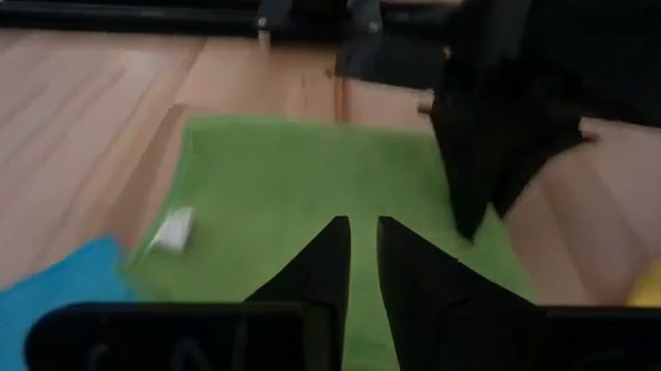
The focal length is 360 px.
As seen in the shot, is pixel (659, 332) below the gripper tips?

yes

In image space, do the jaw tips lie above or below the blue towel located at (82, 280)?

above

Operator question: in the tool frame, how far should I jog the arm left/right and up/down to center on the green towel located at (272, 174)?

left by 52 mm, down by 26 mm

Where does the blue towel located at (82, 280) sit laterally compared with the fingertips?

left by 140 mm

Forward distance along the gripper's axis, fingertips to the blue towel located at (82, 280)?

55 mm

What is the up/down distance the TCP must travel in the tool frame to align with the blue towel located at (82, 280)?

down by 58 mm

